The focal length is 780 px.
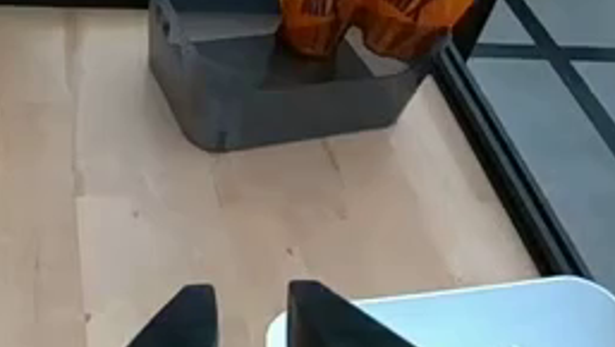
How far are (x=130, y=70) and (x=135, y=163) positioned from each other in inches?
3.96

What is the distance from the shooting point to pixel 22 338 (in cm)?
40.7

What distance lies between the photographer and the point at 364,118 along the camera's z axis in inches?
23.31

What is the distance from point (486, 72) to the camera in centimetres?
222.1

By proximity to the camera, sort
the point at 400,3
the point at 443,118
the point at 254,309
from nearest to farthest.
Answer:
the point at 254,309, the point at 400,3, the point at 443,118

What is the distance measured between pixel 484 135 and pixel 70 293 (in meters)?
0.332

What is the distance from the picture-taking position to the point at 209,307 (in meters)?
0.095

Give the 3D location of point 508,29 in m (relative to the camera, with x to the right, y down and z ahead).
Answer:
(0.571, -0.420, 2.412)

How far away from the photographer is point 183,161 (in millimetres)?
533

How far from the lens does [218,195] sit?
20.48 inches

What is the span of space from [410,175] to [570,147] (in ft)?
5.242

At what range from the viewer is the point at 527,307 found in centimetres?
43.4

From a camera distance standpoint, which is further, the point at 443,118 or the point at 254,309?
the point at 443,118

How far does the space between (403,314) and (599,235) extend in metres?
1.582

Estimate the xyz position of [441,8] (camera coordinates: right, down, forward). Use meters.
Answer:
(0.090, -0.115, 0.566)

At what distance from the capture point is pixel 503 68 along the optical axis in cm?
226.1

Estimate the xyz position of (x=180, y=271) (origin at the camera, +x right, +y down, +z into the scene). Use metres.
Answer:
(-0.078, 0.060, 0.467)

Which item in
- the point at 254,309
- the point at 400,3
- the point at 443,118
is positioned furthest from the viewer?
the point at 443,118

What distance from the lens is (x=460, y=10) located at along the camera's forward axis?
1.862 ft

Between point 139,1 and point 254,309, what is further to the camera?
point 139,1

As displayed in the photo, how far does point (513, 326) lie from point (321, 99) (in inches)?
8.01

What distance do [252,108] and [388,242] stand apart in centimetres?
12.7
